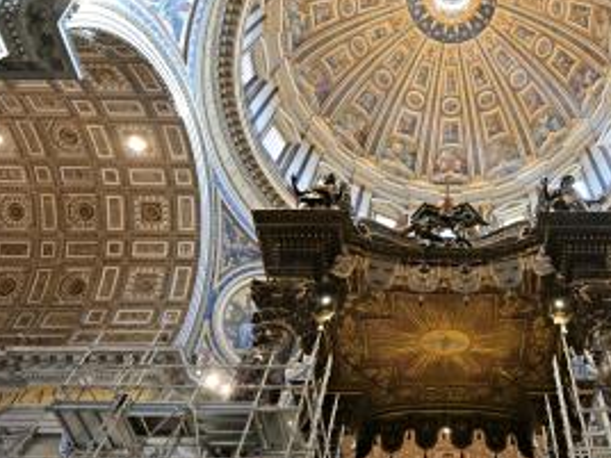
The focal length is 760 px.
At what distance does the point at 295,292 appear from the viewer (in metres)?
9.84

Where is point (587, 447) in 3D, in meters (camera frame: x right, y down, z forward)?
(2.68, 2.11, 6.91)

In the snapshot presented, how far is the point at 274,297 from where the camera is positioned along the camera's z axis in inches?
388

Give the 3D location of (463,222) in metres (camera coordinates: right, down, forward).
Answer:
(2.46, -0.11, 11.59)

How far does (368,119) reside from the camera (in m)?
22.9

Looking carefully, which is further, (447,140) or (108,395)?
(447,140)

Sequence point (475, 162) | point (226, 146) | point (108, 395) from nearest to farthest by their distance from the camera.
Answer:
point (108, 395) < point (226, 146) < point (475, 162)

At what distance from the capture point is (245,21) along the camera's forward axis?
674 inches

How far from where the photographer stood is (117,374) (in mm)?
14625

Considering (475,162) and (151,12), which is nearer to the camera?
(151,12)

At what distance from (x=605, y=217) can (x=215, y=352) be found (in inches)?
332

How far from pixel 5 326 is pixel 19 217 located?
85.8 inches

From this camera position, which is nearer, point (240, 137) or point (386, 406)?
point (386, 406)

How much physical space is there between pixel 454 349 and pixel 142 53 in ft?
25.7

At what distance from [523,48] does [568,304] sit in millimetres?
15190

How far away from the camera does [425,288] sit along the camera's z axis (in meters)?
9.95

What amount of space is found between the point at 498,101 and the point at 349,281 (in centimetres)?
1475

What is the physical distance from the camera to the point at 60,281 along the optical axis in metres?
16.7

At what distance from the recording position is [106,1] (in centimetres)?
1323

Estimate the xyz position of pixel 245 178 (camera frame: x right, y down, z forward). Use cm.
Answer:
(-122, -108, 1708)

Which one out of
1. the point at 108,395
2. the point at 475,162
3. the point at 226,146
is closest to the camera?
the point at 108,395

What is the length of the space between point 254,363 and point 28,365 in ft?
23.1

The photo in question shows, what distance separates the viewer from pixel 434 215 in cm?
1163
